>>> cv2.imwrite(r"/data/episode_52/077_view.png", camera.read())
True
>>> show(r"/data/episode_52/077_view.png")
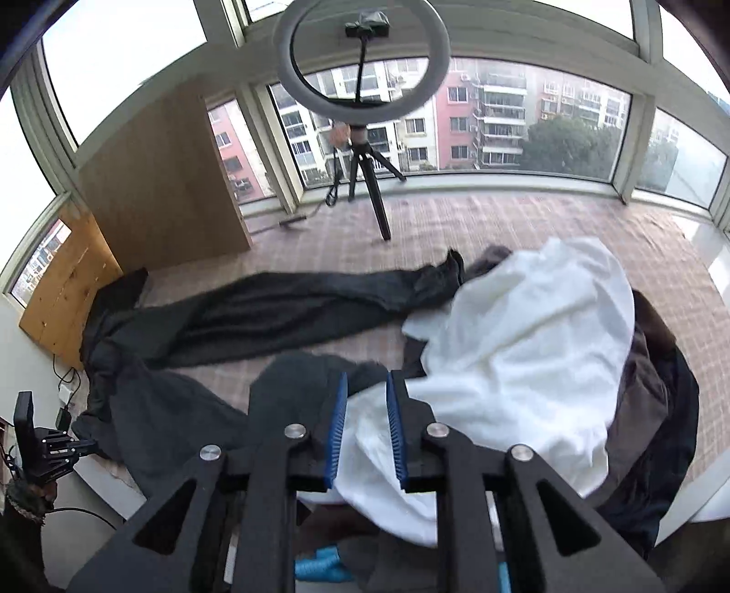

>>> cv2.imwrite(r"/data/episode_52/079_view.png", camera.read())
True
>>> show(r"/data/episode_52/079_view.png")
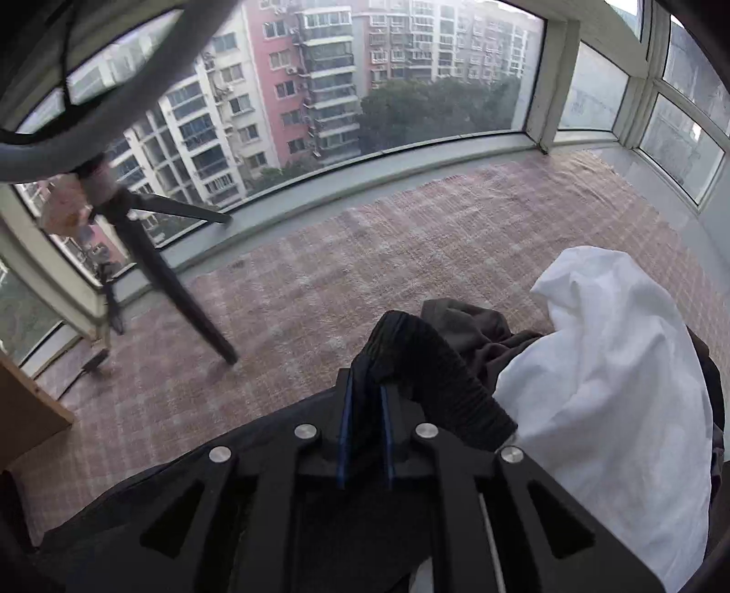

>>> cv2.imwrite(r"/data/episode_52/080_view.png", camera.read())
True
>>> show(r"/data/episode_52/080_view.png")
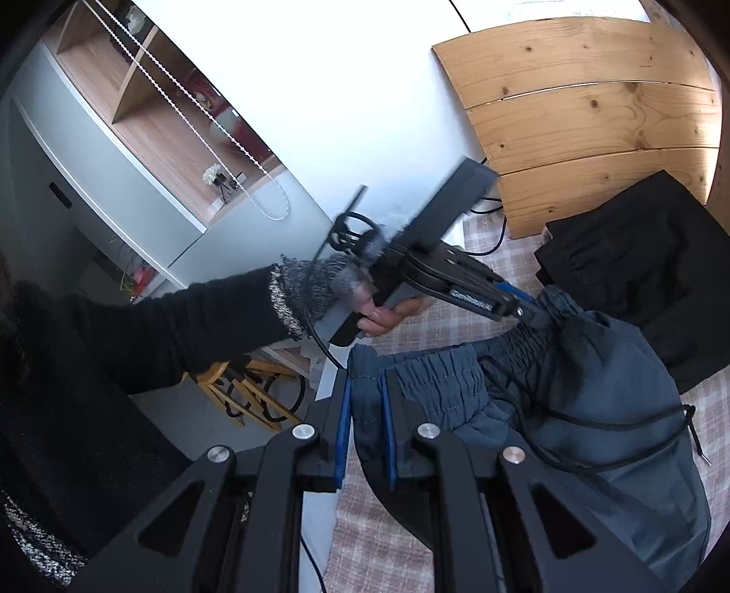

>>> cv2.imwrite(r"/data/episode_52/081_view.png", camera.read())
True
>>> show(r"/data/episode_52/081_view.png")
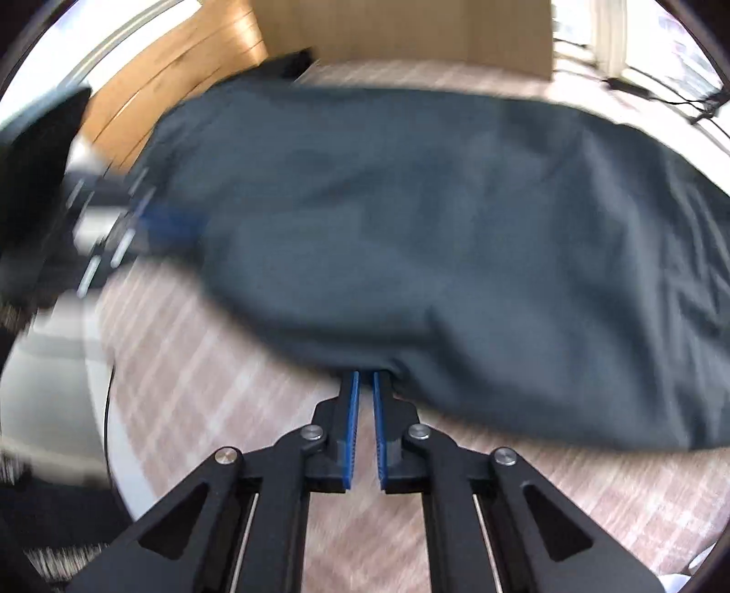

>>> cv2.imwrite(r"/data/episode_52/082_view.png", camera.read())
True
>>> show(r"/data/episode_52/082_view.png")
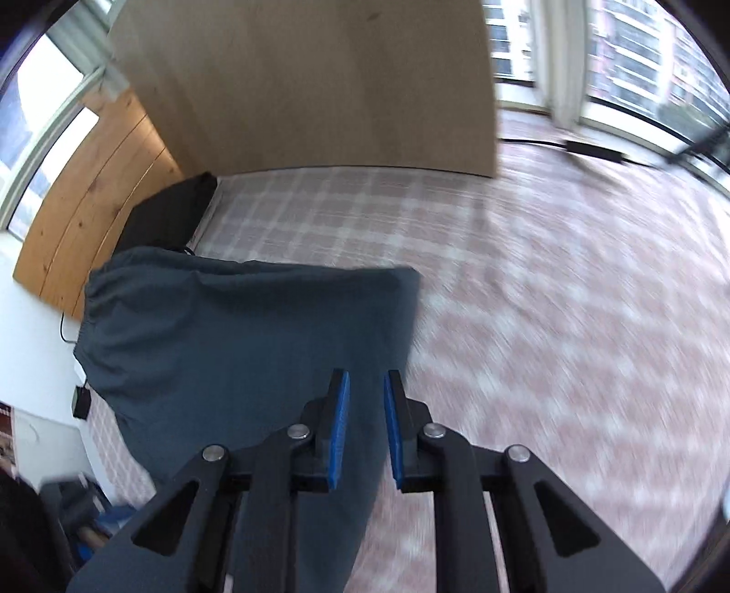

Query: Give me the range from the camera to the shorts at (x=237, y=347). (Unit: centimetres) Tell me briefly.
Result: Estimated at 20.1 centimetres.
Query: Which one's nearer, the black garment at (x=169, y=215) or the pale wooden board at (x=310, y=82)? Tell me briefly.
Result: The nearer one is the pale wooden board.
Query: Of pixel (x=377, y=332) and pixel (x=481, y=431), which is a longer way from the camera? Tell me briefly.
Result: It's pixel (x=377, y=332).
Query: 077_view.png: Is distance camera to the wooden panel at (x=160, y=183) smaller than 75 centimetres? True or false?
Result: true
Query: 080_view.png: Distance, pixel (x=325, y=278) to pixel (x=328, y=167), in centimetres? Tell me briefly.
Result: Approximately 24.3 centimetres.
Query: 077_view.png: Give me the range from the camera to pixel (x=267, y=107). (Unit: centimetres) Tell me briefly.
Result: Around 44.0 centimetres.
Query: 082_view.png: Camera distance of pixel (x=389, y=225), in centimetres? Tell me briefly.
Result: It's about 20.9 centimetres away.
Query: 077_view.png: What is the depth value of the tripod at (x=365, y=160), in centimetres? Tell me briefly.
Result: That's 43.5 centimetres.
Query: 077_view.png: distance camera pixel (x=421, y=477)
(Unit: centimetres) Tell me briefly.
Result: Around 6.1 centimetres.
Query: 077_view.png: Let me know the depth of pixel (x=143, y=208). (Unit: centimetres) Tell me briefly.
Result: I'd say 48.1 centimetres.
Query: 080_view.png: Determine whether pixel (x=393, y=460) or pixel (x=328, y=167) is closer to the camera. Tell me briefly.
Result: Should be pixel (x=393, y=460).
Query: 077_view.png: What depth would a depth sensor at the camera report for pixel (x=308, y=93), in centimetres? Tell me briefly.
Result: Around 32.3 centimetres.
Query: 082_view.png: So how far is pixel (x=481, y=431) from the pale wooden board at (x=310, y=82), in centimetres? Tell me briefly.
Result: It comes to 29.2 centimetres.
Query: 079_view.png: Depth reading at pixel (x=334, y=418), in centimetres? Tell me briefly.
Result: It's roughly 8.1 centimetres from the lens.
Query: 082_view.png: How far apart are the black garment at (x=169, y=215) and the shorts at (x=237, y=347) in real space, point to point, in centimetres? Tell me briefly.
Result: My estimate is 25.8 centimetres.
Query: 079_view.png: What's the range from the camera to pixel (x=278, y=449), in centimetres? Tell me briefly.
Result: That's 6.5 centimetres.
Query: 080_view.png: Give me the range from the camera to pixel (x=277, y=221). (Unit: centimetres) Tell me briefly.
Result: Around 50.3 centimetres.
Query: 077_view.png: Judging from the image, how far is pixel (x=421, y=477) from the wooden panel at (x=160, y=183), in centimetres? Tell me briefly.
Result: Roughly 67.6 centimetres in a straight line.
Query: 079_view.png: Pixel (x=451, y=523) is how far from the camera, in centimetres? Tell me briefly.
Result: Maybe 4.3 centimetres.
